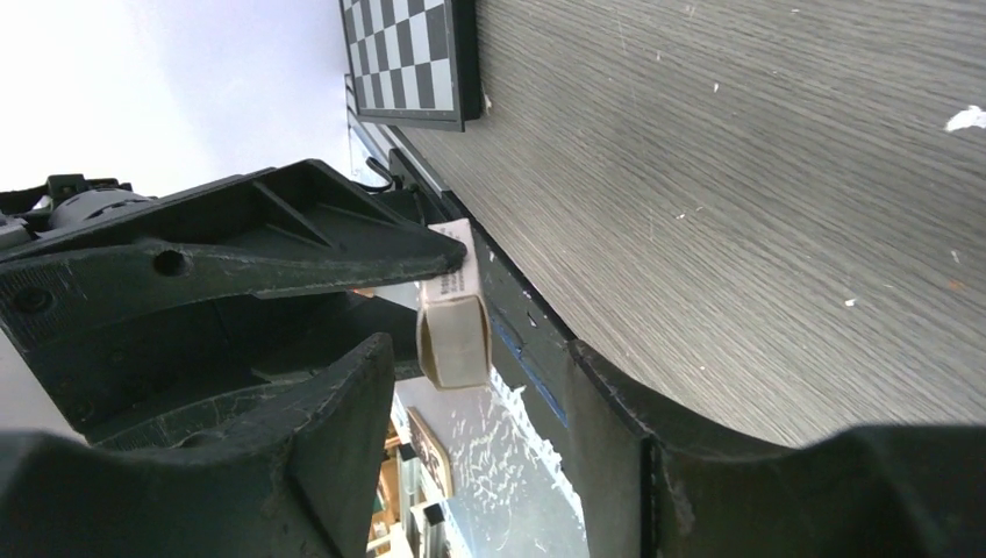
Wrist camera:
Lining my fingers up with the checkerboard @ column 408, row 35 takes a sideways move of 6.0cm to the left.
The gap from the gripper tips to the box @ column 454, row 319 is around 2.1cm.
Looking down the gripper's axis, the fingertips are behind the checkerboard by 33.9cm.
